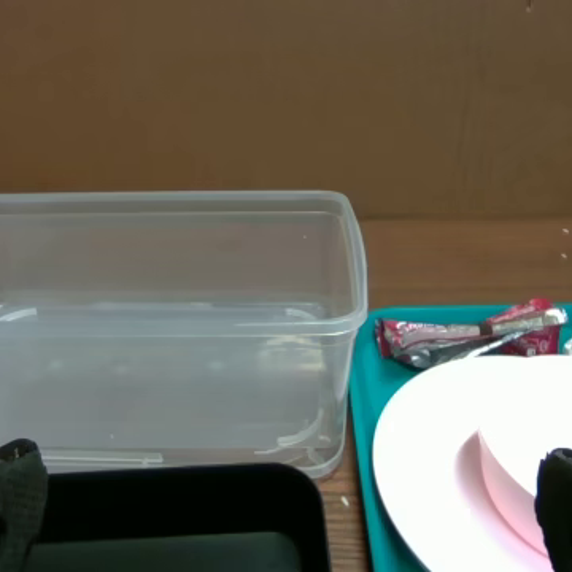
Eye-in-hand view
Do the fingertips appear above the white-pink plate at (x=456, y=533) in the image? Yes.
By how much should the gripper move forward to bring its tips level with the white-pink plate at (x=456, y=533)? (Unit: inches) About 4.0 inches along the axis.
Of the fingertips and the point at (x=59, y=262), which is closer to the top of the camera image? The point at (x=59, y=262) is nearer the top of the camera image than the fingertips.
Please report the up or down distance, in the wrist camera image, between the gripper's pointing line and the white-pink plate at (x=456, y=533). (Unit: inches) It's 5.7 inches down.
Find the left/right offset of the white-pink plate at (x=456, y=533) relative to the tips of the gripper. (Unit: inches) 3.1 inches right.
